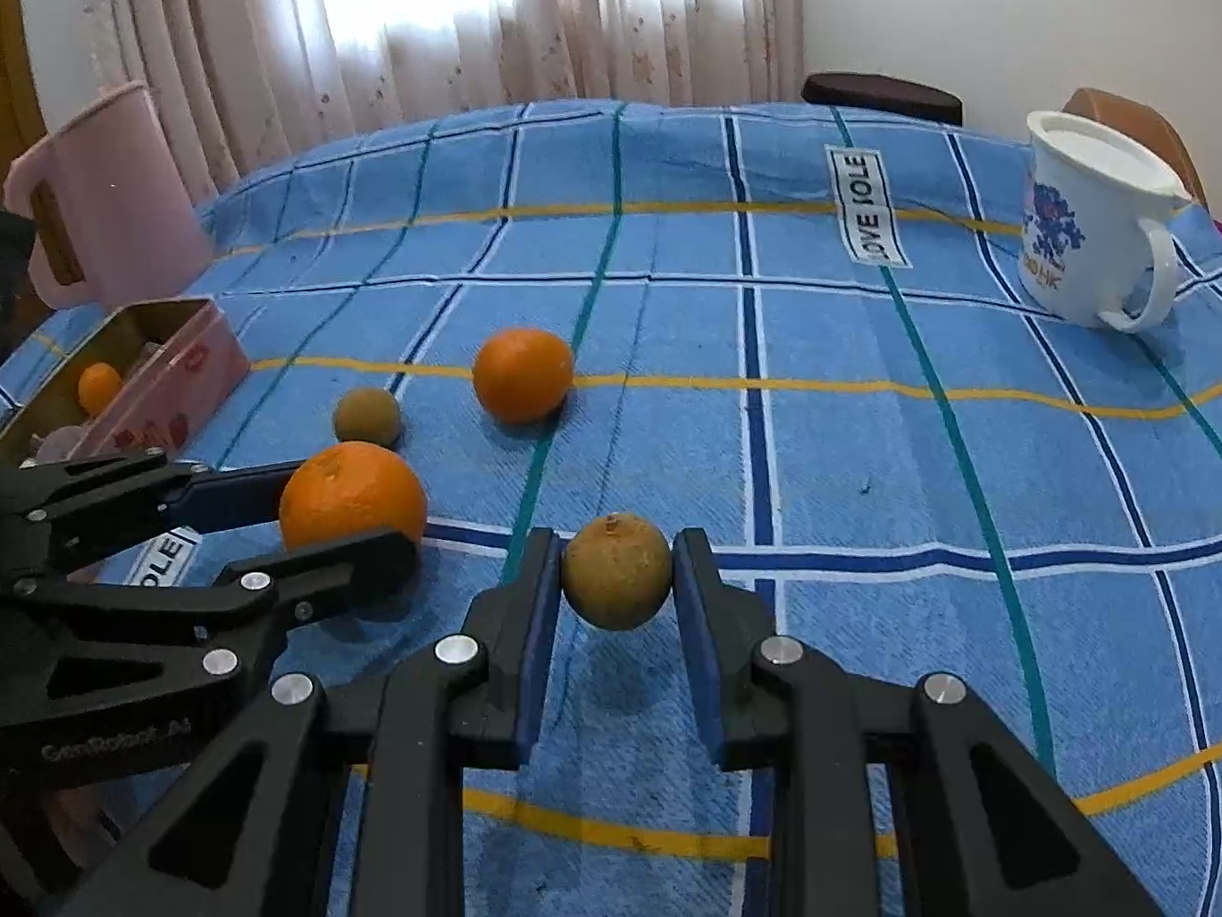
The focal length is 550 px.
Query: Compared with the small orange at pixel (355, 487), which side edge of the frame is the small brownish-green fruit at pixel (617, 559) closer to, left or right?
Result: right
Query: Pulling the small orange at pixel (355, 487) toward the side edge of the photo it's farthest from: right or left?
Result: right
